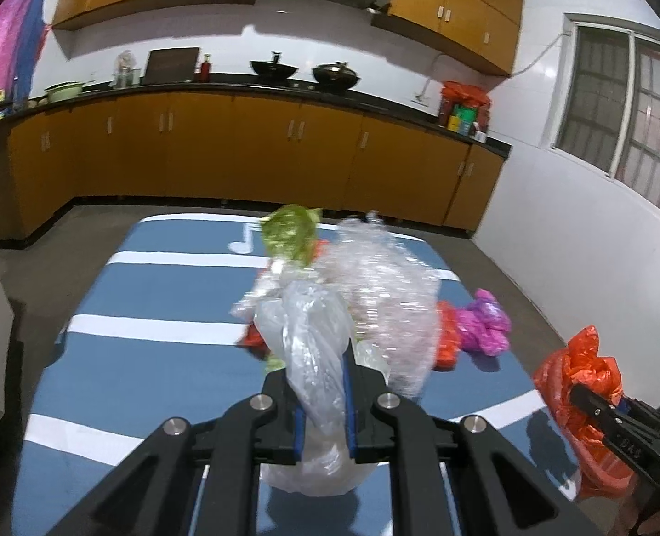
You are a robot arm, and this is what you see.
Euclidean distance the spot at (445, 363) to the spot at (404, 165) (mm):
1631
the spot at (397, 307) z distance from camera (mm):
226
estimated depth of the spot at (445, 363) (mm):
275
depth at the spot at (494, 83) (mm):
1706
the spot at (434, 400) depth from viewpoint (mm):
244
viewer distance to the spot at (497, 379) (mm):
278
